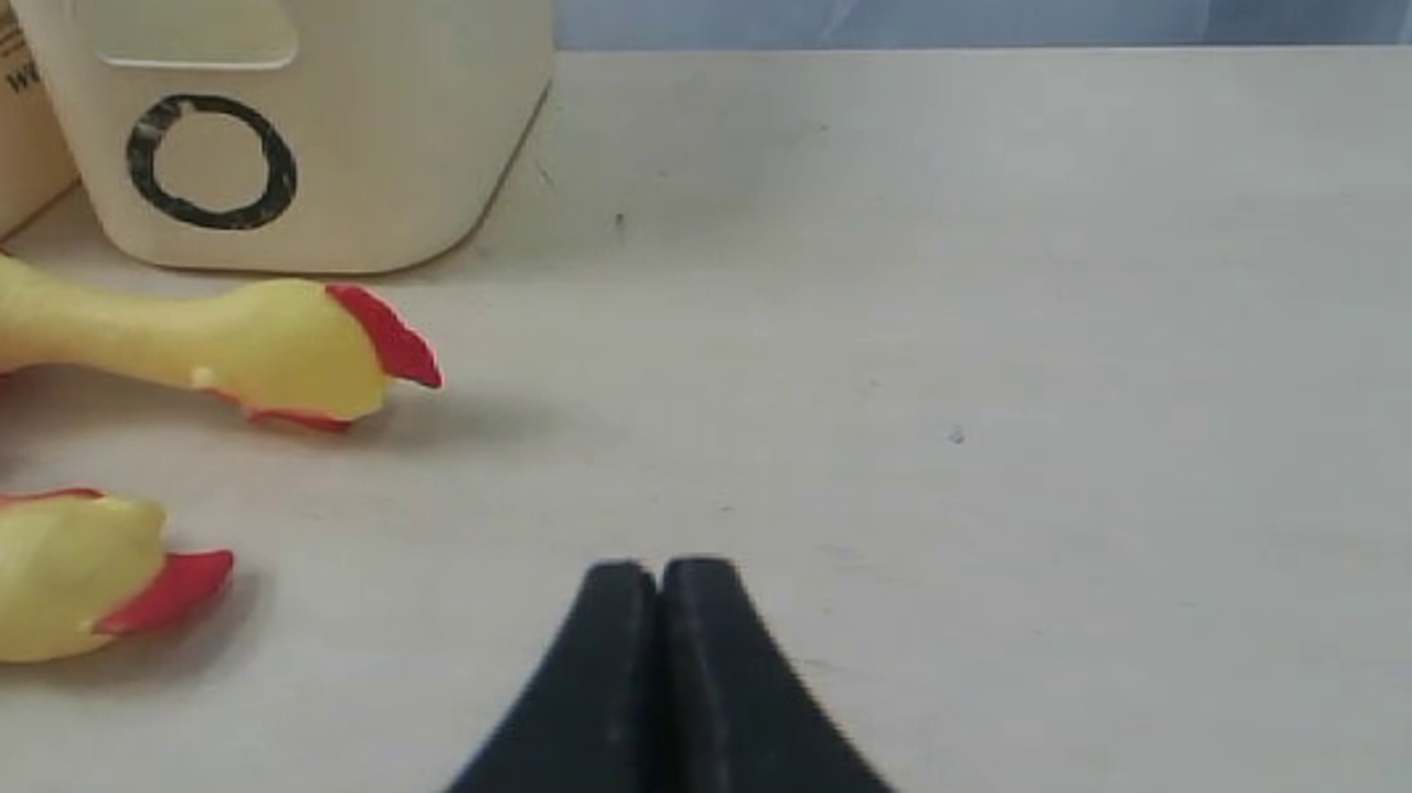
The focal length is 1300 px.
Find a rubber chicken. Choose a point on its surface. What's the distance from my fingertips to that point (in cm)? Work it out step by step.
Where the fingertips would meet: at (655, 653), depth ≈ 12.0 cm
Rubber chicken: at (67, 572), depth ≈ 34.4 cm
Ahead = object depth − fingertip depth = 34.4 − 12.0 = 22.4 cm
Right of the fingertips ≈ -15.5 cm
Down from the fingertips ≈ 3.7 cm
Total distance = √(ahead² + right² + down²) = √(22.4² + (-15.5)² + 3.7²) = 27.5 cm
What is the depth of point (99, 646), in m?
0.349
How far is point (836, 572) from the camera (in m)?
0.367
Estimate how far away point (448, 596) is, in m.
0.366
